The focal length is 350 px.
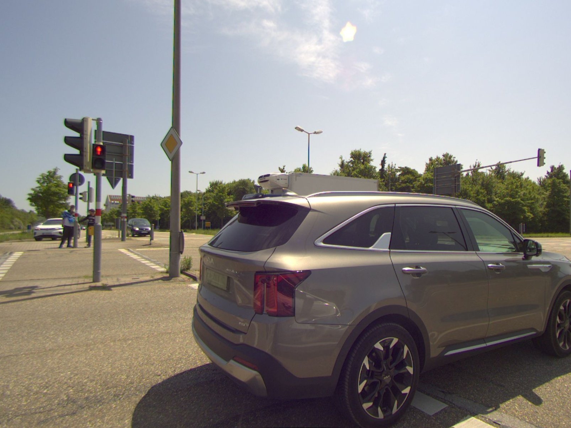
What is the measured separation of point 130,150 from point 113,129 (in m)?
1.53

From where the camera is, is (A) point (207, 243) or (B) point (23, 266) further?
(B) point (23, 266)

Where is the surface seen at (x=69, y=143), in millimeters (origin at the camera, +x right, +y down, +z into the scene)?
(-4718, -1475, 7975)

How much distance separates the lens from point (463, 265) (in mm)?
2867

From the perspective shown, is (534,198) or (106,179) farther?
(534,198)

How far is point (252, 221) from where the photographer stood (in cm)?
229

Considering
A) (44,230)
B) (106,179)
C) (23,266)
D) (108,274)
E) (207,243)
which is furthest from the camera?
(44,230)

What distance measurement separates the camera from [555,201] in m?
51.8

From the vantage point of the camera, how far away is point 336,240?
8.06 feet

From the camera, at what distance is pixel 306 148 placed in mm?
24463

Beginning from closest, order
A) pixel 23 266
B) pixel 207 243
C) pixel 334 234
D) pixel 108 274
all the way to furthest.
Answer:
pixel 207 243, pixel 334 234, pixel 108 274, pixel 23 266

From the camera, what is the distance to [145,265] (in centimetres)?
1034

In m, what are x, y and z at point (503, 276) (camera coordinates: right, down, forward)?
(2.05, 0.57, 3.20)

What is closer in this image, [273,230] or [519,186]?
[273,230]

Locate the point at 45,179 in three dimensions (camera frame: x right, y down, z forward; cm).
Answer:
(-2390, -333, 3660)

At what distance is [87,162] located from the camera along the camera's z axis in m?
7.87

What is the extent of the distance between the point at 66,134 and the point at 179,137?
7.49ft

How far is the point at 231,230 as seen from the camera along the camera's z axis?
2.21m

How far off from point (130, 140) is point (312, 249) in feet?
79.3

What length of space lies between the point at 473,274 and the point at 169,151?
24.7ft

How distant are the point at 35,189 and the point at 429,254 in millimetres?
41058

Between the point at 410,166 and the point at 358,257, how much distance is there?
56.2m

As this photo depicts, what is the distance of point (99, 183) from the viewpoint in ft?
26.6
